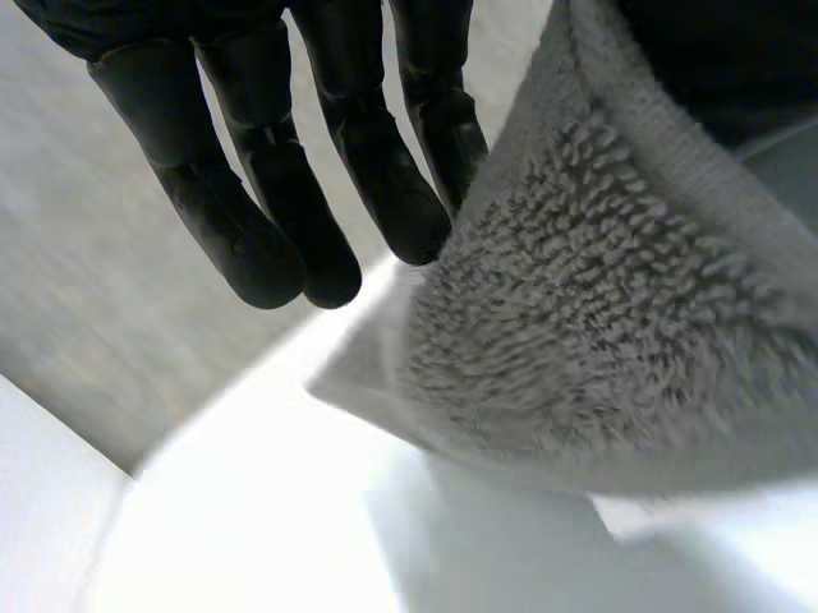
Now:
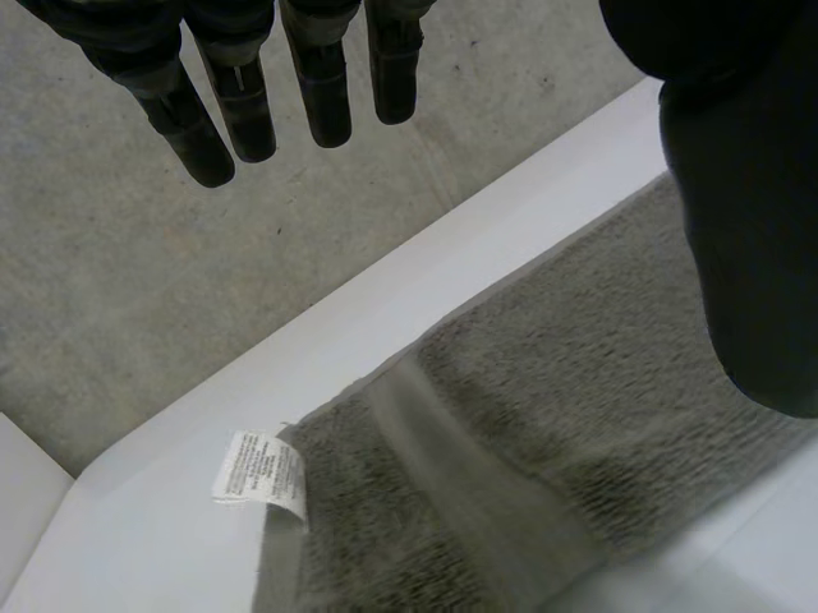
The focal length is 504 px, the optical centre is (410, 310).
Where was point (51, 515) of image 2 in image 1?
[115, 514]
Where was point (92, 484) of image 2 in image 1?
[150, 482]
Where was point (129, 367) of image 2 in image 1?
[173, 363]
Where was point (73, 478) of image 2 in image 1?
[128, 475]
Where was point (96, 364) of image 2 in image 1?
[140, 363]
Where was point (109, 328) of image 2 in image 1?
[149, 327]
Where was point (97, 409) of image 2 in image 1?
[146, 407]
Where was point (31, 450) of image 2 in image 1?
[87, 452]
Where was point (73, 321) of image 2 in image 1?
[114, 322]
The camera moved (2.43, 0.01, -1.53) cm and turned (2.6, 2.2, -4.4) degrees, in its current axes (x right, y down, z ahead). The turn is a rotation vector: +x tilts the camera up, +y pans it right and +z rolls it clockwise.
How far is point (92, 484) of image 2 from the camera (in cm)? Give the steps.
Same point in image 1: (150, 482)
Lens distortion: small
With the camera's turn undone = (150, 482) rotated by (-2.6, -2.2, 4.4) degrees = (107, 490)
Disparity in x = 107 - 92 = 15 px
Pixels from centre = 107 - 410 = -303 px
Depth = (focal length · move right - pixels from centre · move ahead) / disparity = (504 · 2.43 - (-303) · (-1.53)) / 15 = (1224.72 - 463.59) / 15 = 761.13 / 15 = 50.7 cm
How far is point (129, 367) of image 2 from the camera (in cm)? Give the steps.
Same point in image 1: (173, 363)
Lens distortion: small
With the camera's turn undone = (173, 363) rotated by (-2.6, -2.2, 4.4) degrees = (143, 368)
Disparity in x = 143 - 129 = 14 px
Pixels from centre = 143 - 410 = -267 px
Depth = (focal length · move right - pixels from centre · move ahead) / disparity = (504 · 2.43 - (-267) · (-1.53)) / 14 = (1224.72 - 408.51) / 14 = 816.21 / 14 = 58.3 cm
